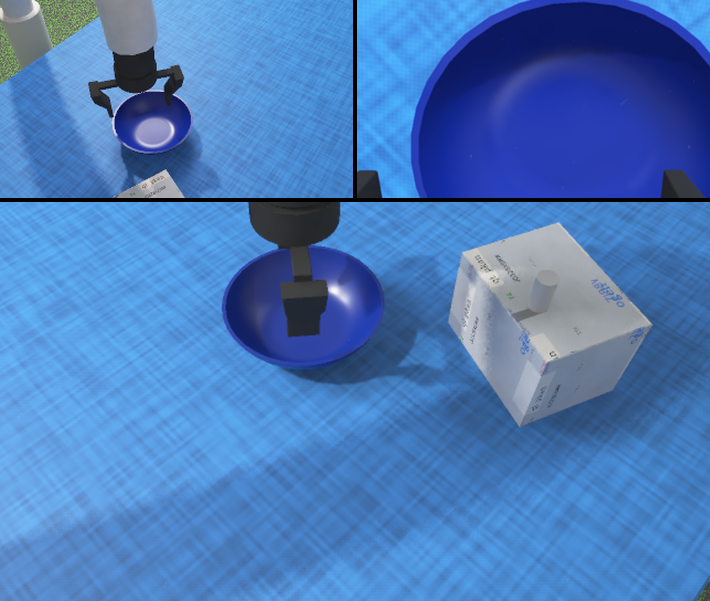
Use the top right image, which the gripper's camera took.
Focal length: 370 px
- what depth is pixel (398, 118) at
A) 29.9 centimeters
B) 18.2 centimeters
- B
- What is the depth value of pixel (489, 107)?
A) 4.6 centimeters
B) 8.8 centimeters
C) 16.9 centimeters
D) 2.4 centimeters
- C
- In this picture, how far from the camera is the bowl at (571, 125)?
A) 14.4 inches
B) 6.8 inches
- B
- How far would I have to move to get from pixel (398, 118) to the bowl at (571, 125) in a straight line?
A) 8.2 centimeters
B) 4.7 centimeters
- A
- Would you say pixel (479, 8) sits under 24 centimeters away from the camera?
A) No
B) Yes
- B
